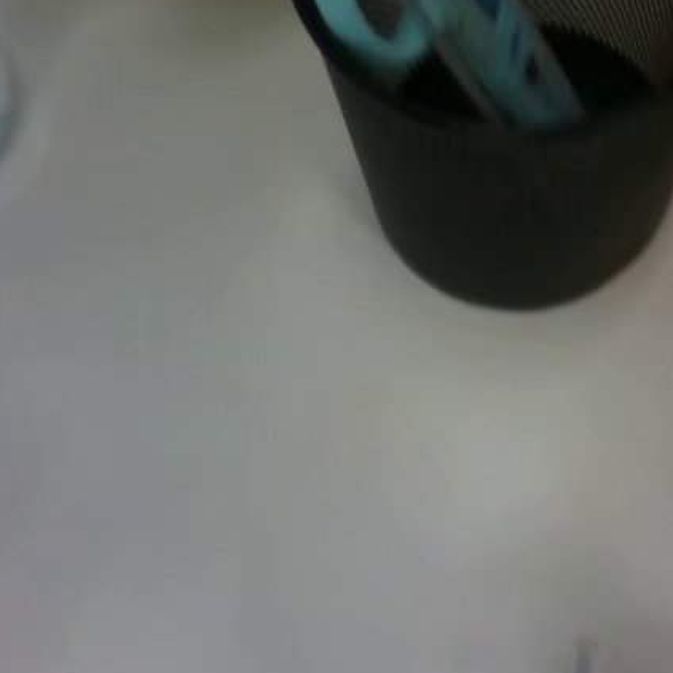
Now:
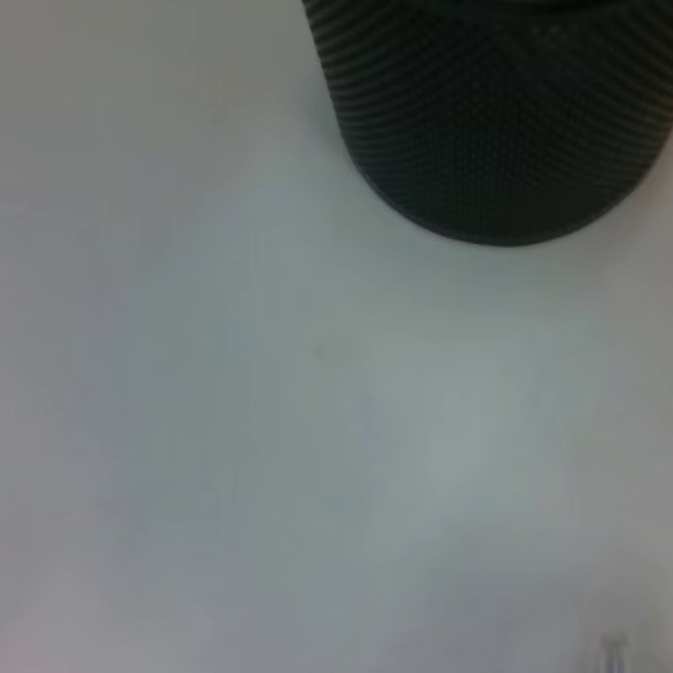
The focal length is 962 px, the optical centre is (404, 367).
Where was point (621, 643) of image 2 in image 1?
[588, 646]
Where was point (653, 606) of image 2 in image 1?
[615, 615]
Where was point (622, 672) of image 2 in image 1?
[589, 670]
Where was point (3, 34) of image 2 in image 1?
[81, 133]
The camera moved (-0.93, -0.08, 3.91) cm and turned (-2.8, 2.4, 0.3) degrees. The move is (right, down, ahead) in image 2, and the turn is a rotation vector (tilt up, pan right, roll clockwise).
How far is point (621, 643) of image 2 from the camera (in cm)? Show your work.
Same point in image 1: (588, 646)
Lens distortion: small
Without the rotation = (588, 646) rotated by (2.8, -2.4, -0.3) degrees = (546, 593)
Disparity in x = 546 - 621 = -75 px
Pixels from centre = 546 - 404 = 142 px
Depth = (focal length · move right - pixels from centre · move ahead) / disparity = (962 · (-0.93) - 142 · 3.91) / (-75) = (-894.66 - 555.22) / (-75) = -1449.88 / (-75) = 19.3 cm
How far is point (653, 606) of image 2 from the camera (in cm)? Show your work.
Same point in image 1: (615, 615)
Lens distortion: small
Without the rotation = (615, 615) rotated by (2.8, -2.4, -0.3) degrees = (572, 563)
Disparity in x = 572 - 653 = -81 px
Pixels from centre = 572 - 404 = 168 px
Depth = (focal length · move right - pixels from centre · move ahead) / disparity = (962 · (-0.93) - 168 · 3.91) / (-81) = (-894.66 - 656.88) / (-81) = -1551.54 / (-81) = 19.2 cm
